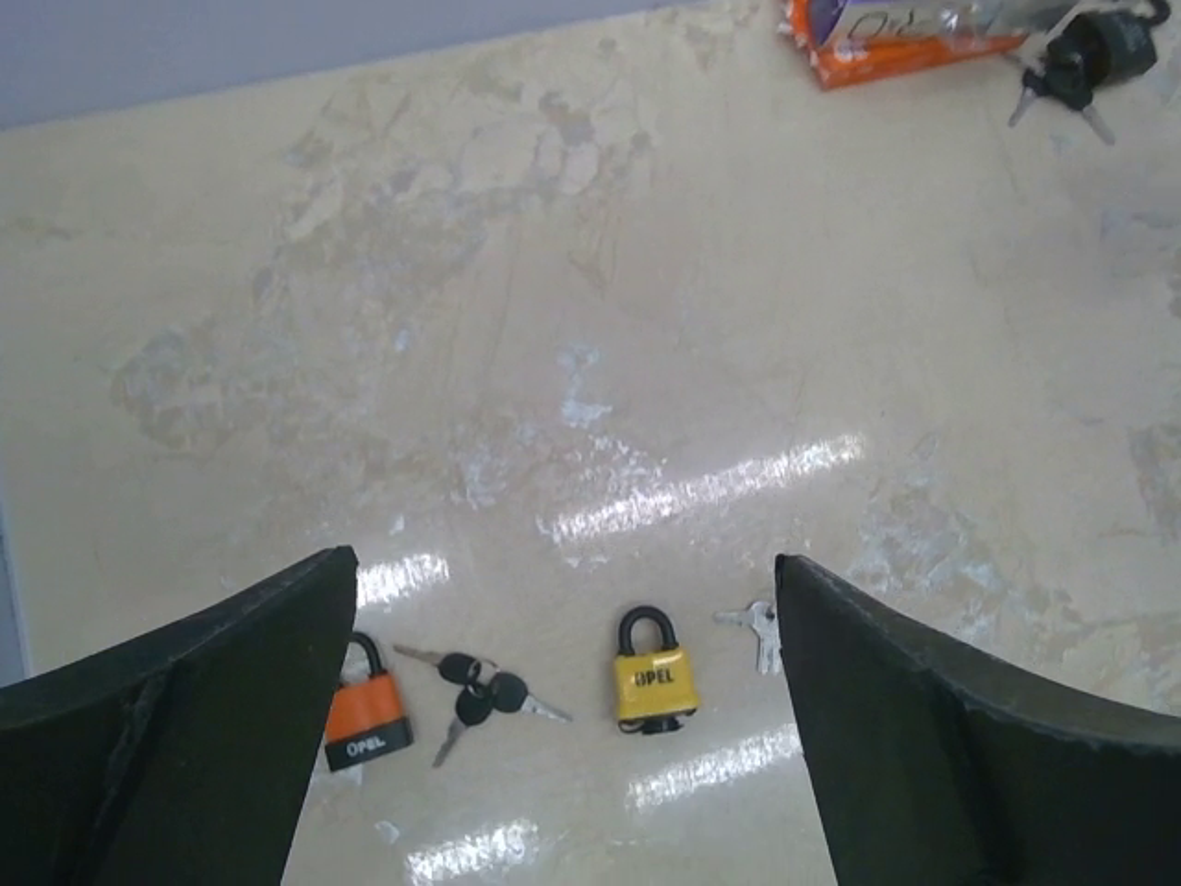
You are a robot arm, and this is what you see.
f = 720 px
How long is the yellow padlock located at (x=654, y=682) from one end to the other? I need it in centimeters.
7.2
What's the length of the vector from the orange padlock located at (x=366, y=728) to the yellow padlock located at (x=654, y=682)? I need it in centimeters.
16.3
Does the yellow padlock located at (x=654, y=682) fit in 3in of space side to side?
Yes.
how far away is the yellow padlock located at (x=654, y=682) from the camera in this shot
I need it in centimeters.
41.3
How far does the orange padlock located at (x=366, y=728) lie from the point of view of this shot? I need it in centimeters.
39.6
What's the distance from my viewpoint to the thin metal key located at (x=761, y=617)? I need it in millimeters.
452
